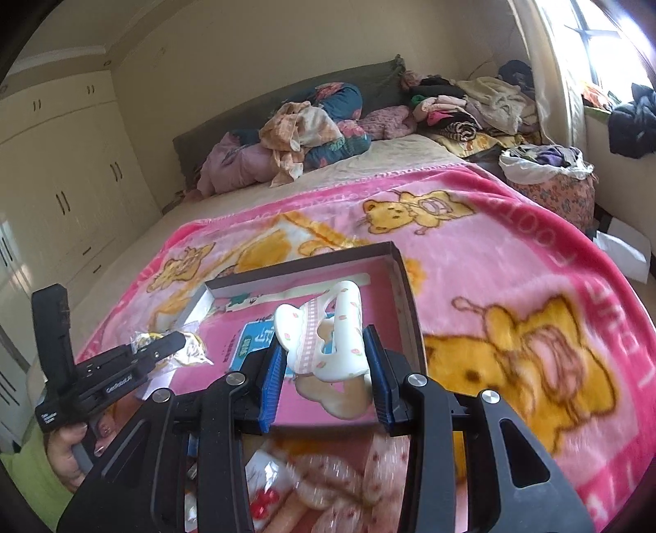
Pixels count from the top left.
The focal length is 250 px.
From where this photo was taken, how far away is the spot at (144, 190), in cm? approx. 229.2 centimeters
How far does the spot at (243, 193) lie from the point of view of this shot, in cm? approx. 119.3 centimeters
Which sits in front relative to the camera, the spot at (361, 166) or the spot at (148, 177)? the spot at (361, 166)
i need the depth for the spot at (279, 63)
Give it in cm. approx. 161.1 centimeters
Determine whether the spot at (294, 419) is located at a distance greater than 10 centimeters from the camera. yes
